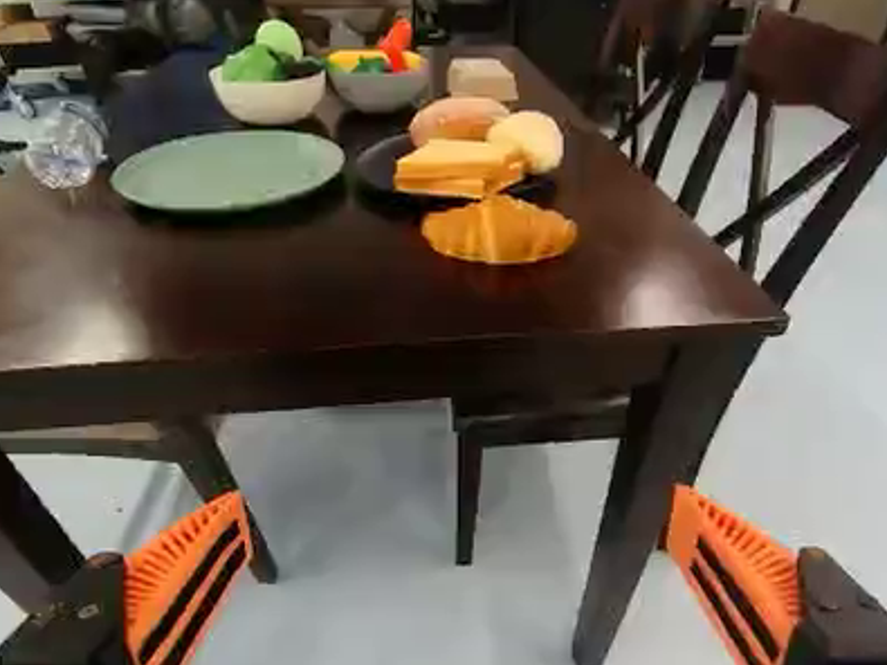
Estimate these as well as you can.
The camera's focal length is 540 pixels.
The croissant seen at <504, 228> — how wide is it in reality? The breadth of the croissant seen at <504, 228> is about 6.0 centimetres.
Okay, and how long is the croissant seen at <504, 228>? The true length of the croissant seen at <504, 228>, not its pixel size, is 14.1 centimetres.
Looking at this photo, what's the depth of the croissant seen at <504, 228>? The croissant seen at <504, 228> lies at roughly 47.3 centimetres from the camera.
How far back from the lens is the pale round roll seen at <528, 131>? The photo places the pale round roll seen at <528, 131> at a depth of 62.6 centimetres.
